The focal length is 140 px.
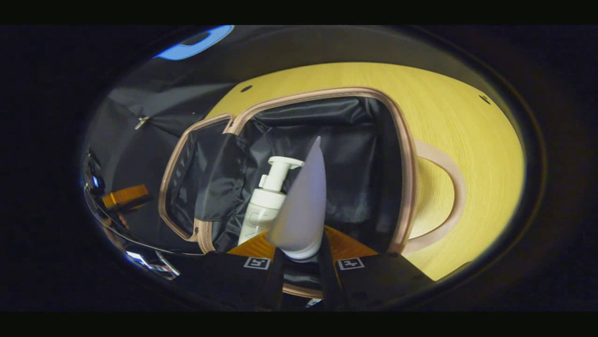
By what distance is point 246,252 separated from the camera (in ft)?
0.278

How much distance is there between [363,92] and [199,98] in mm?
670

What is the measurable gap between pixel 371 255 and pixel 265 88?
24.22 inches

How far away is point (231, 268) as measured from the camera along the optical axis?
0.188ft

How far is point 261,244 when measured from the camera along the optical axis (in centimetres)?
10.1

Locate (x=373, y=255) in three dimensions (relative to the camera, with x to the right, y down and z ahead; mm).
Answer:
(51, 59, 71)

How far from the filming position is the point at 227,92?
1.527 feet

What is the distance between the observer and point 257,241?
0.348 ft

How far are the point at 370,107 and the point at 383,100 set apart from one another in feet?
0.103

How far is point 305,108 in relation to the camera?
20.3 cm

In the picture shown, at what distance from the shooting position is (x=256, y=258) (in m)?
0.075

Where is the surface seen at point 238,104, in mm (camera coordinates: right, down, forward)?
(-262, -372, 482)

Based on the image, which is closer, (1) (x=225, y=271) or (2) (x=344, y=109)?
(1) (x=225, y=271)

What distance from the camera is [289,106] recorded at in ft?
0.684

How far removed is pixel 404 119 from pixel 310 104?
0.483 feet

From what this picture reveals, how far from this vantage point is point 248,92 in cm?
46.7

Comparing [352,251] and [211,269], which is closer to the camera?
[211,269]

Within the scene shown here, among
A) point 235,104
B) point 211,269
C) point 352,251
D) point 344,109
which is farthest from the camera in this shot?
point 235,104

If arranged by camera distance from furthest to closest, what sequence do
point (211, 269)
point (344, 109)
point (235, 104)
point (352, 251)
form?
point (235, 104) > point (344, 109) > point (352, 251) > point (211, 269)

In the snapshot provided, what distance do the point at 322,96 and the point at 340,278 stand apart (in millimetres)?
242

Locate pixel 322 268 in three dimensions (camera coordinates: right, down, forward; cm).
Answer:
(1.5, 6.6, 7.3)

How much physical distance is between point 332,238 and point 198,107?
778mm

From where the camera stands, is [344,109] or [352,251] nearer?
[352,251]
